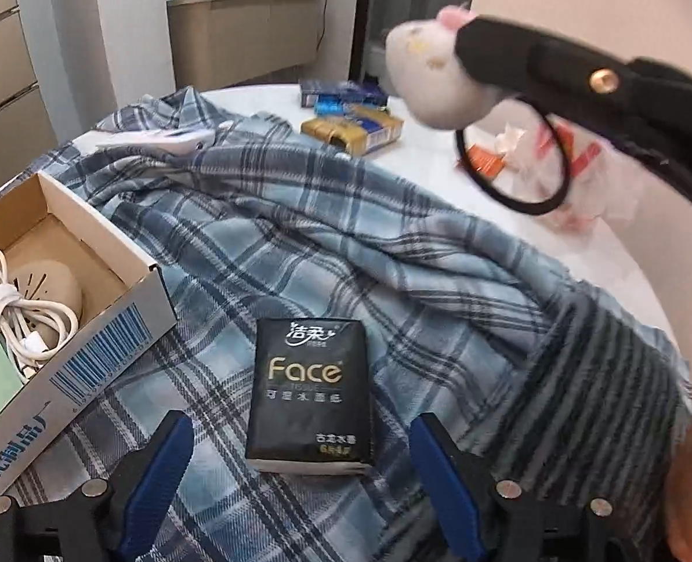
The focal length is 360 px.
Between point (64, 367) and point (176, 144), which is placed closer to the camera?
point (64, 367)

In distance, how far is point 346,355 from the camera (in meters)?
0.144

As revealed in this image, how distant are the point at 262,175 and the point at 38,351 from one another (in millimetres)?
167

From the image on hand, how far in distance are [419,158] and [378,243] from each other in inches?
6.16

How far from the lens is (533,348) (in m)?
0.168

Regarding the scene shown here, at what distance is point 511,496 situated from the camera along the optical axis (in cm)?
6.5

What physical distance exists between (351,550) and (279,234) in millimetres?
176

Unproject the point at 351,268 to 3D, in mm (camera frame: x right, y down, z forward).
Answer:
(3, -7, 194)

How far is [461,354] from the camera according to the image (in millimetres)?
168

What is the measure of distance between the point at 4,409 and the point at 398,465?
158 millimetres

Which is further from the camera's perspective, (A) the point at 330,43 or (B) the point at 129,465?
(A) the point at 330,43

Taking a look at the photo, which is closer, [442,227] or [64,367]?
[64,367]

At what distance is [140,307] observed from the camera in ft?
0.429

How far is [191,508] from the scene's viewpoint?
0.357 feet

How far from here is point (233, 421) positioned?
13.7 centimetres

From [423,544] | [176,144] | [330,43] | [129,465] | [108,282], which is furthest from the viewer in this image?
[330,43]

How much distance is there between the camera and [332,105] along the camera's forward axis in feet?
1.149

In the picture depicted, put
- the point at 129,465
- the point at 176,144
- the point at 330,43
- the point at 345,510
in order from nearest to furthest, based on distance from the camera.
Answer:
1. the point at 129,465
2. the point at 345,510
3. the point at 176,144
4. the point at 330,43

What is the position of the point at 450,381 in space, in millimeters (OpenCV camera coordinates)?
(50, 45, 156)

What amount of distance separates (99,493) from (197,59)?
1.429 metres

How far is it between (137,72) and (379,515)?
1.281 metres

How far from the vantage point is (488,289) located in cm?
18.6

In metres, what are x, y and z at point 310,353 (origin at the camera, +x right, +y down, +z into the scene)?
(-0.014, 0.029, 0.142)
